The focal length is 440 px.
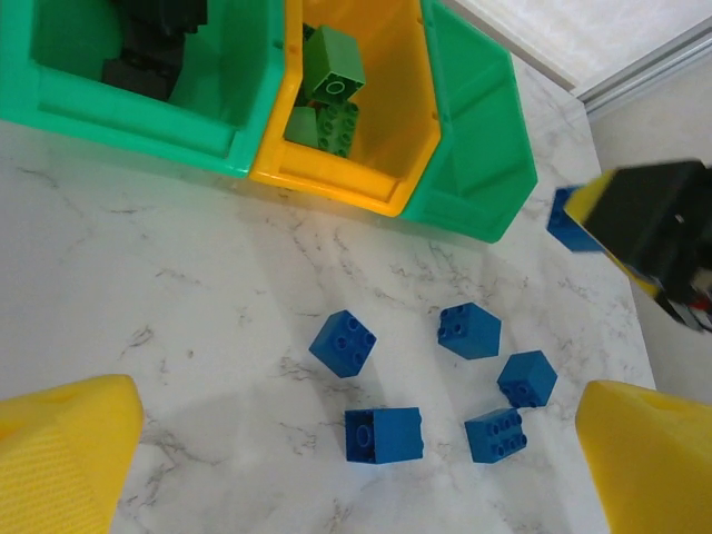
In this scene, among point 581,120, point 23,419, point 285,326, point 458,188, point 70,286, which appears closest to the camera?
point 23,419

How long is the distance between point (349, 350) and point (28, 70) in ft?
0.72

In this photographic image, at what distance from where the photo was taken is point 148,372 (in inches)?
8.92

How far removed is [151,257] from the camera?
24.4 cm

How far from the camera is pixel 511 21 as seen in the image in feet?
1.98

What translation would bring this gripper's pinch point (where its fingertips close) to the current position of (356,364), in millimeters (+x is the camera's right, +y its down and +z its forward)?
(0, 33, 182)

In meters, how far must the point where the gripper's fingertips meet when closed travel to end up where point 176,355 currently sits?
0.17

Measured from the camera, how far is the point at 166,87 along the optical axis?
24.1cm

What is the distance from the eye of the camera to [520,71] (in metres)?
0.61

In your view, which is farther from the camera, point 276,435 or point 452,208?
point 452,208

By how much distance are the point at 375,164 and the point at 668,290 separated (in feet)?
0.69

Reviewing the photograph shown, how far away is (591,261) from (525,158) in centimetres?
27.2

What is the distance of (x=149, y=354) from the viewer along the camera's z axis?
229 millimetres

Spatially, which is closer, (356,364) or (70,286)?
(70,286)

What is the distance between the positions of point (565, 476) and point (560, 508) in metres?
0.03

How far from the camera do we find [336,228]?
33.0cm

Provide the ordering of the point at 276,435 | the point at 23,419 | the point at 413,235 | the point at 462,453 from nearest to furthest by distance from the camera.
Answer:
the point at 23,419
the point at 276,435
the point at 462,453
the point at 413,235

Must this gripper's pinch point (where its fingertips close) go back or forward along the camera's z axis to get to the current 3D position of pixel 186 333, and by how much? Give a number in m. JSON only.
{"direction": "forward", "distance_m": 0.148}

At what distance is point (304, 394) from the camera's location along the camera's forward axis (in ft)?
0.90

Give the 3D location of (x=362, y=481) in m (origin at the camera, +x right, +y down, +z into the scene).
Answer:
(0.005, 0.140, 0.281)

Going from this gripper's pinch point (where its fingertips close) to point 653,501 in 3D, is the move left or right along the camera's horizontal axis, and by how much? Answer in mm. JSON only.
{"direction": "right", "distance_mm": 49}

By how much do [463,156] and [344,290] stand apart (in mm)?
203

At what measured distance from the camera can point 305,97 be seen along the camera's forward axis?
309 mm

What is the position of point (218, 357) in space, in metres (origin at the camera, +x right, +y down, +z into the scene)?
(-0.078, 0.053, 0.250)

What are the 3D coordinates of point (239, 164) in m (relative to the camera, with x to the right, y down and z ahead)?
(-0.067, -0.059, 0.253)

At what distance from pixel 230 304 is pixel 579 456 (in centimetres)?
37.8
